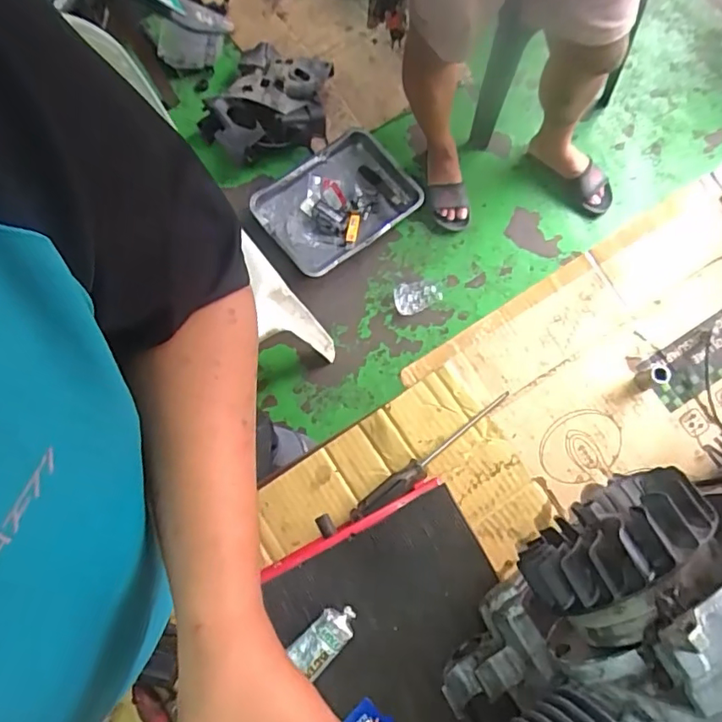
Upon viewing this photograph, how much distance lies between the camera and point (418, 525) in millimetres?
504

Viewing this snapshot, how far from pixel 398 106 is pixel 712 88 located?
3.057 feet

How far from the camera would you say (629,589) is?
320 millimetres

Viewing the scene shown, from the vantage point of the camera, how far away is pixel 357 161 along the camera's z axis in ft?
5.211

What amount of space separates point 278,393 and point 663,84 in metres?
1.482

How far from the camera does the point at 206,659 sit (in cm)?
27.9

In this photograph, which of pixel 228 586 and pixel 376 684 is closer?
pixel 228 586

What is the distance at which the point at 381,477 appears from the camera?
665mm

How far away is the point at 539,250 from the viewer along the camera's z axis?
5.005 feet

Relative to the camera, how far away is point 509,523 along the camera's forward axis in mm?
648

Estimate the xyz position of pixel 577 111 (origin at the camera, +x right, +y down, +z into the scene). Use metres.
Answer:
(0.508, -0.585, 1.286)

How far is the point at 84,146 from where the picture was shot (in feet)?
0.643

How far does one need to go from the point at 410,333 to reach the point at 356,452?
0.804 metres

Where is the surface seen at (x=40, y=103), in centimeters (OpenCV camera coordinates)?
(-10.2, -8.2, 17.5)

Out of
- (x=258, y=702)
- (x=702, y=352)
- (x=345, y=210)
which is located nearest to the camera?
(x=258, y=702)

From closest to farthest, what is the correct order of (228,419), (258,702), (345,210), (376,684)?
(258,702) → (228,419) → (376,684) → (345,210)

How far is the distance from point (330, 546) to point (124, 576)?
0.222 metres

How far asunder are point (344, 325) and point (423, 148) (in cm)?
55.8

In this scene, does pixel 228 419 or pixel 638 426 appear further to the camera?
pixel 638 426

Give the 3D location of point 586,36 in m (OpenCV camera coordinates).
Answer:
(0.406, -0.584, 0.990)

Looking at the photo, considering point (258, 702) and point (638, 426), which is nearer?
point (258, 702)

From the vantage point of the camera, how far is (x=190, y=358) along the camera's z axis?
1.088 ft

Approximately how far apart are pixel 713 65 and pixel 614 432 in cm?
160.6
